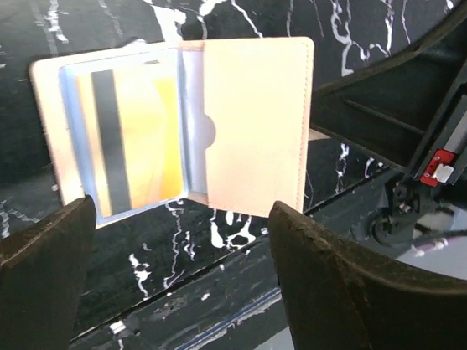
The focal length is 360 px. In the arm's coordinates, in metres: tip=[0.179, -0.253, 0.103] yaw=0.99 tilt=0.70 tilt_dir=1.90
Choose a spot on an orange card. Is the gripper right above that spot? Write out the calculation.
Orange card: at (137, 145)
Spot straight below the gripper: (118, 150)
Offset right in the image ≈ 0.012 m
Offset up in the image ≈ 0.002 m
Image right, in the arm's axes = (cos(yaw), sin(yaw)) = (cos(0.99), sin(0.99)) = (0.549, 0.836)
Image up, in the arm's axes = (-sin(yaw), cos(yaw)) = (-0.836, 0.549)
Move = offset right × image right + offset up × image up = 0.012 × (0.549, 0.836) + 0.002 × (-0.836, 0.549) = (0.005, 0.011) m
Target = tip + move = (0.179, -0.253) + (0.005, 0.011) = (0.184, -0.242) m
Length of the move = √(0.005² + 0.011²) = 0.012 m
Lined up (within 0.02 m)? 0.012 < 0.02, so yes
